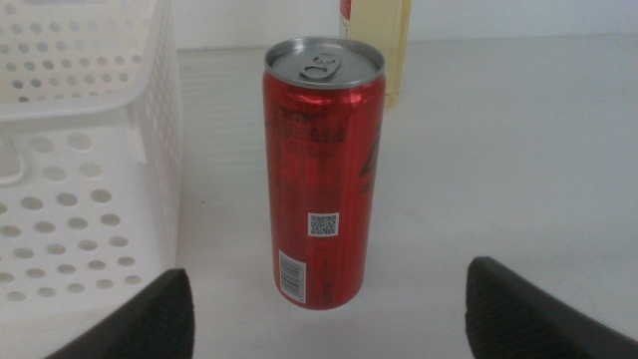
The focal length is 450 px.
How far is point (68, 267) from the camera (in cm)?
23.1
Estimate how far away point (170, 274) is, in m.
0.110
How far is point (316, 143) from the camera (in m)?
0.188
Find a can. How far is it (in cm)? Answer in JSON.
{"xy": [325, 179], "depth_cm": 20.1}
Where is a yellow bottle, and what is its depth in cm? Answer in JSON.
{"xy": [379, 35], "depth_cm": 42.1}
